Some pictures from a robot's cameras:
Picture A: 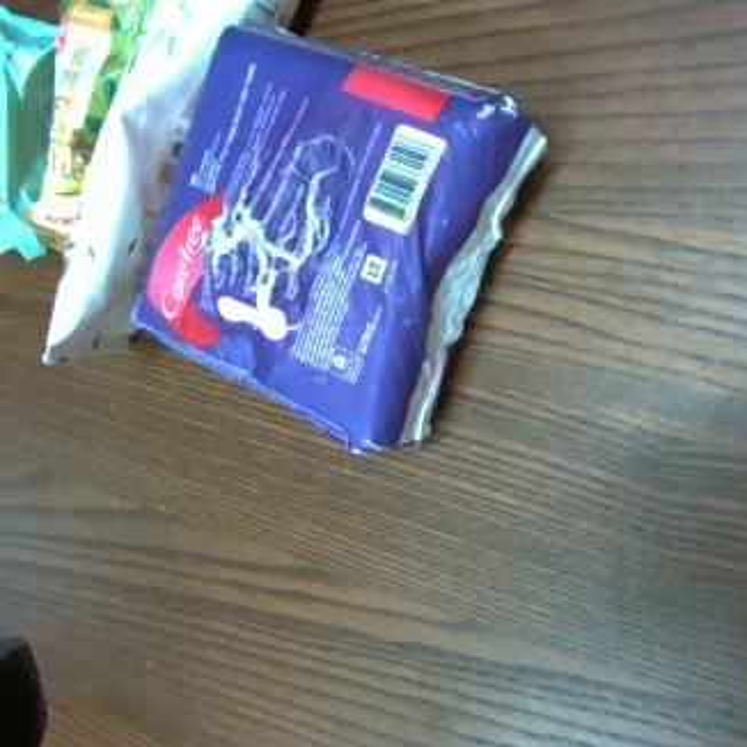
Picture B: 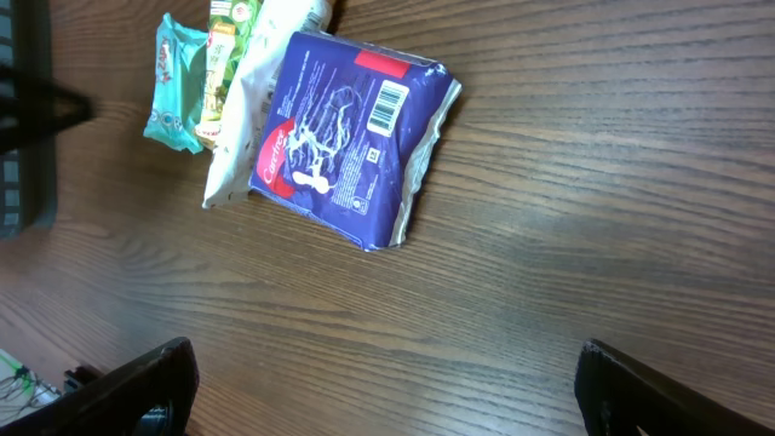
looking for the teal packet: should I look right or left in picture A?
left
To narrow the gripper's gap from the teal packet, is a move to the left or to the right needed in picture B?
left
